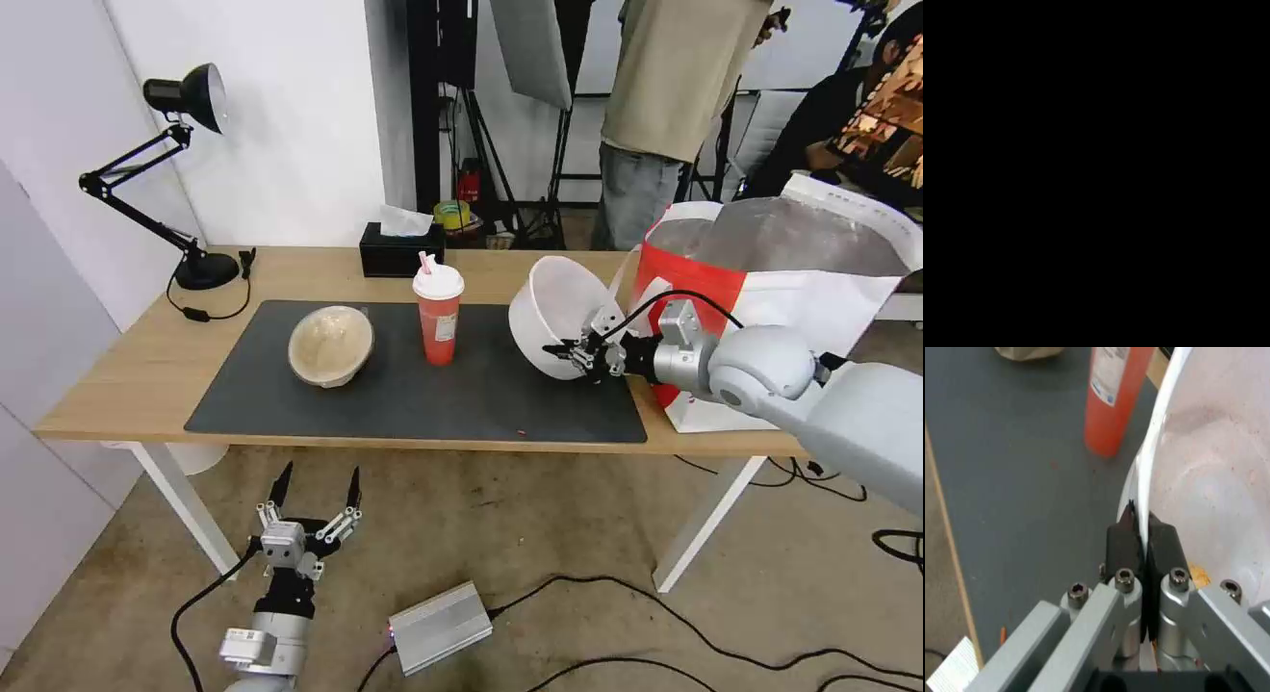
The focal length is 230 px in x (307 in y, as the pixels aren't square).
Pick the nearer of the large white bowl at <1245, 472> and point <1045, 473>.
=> the large white bowl at <1245, 472>
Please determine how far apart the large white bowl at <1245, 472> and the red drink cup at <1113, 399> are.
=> 6.4in
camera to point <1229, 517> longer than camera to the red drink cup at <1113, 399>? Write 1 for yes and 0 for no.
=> 0
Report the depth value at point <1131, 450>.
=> 15.3in
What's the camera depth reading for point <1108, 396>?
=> 11.0in
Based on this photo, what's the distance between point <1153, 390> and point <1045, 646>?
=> 19.9in
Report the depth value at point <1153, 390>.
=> 19.5in
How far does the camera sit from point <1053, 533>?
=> 11.5in
